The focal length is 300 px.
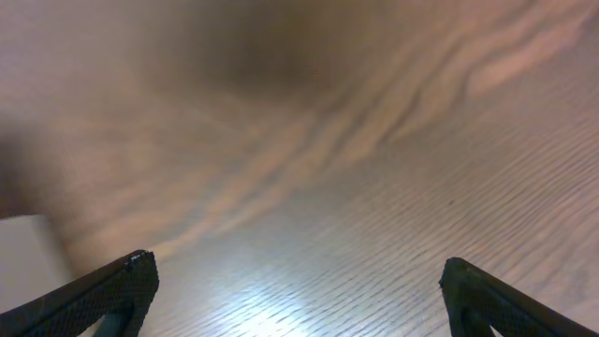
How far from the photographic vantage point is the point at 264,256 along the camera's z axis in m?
0.230

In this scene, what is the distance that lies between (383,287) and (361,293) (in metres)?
0.017

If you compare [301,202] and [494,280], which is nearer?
[494,280]

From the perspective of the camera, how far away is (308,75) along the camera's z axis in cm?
23.2

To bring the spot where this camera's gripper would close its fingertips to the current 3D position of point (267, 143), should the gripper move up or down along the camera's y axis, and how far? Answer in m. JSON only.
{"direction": "up", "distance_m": 0.053}

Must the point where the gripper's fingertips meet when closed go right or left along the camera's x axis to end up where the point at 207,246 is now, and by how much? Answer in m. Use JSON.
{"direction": "left", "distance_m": 0.068}

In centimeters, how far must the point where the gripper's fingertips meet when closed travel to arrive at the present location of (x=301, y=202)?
13.6

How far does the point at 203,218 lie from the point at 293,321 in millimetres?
104

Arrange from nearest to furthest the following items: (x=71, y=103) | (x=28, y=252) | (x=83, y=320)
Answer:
(x=83, y=320) → (x=28, y=252) → (x=71, y=103)

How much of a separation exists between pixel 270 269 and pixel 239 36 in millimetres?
179

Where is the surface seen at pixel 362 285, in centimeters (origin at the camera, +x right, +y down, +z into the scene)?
(5.0, 9.0, 23.0)

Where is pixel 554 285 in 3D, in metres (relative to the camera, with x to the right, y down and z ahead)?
(0.199, 0.091, 0.232)

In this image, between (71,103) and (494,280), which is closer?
(494,280)

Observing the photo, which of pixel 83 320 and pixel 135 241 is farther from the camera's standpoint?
pixel 135 241

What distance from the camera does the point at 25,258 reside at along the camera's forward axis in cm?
20.3

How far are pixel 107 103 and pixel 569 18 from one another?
363mm

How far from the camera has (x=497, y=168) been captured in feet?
0.763

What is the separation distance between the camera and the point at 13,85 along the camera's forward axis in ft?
0.752

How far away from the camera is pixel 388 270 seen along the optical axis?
0.231 meters

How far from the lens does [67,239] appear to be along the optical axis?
0.750 ft

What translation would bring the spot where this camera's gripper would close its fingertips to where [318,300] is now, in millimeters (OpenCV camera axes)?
(17, 67, 135)

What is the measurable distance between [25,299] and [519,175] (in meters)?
0.355

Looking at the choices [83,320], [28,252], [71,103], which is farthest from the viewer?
[71,103]

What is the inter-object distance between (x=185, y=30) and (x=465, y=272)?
23.9 centimetres

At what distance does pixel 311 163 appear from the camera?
0.759ft

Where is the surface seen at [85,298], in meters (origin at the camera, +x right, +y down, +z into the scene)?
(-0.048, 0.030, 0.069)

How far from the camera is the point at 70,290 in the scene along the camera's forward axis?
2.80 inches
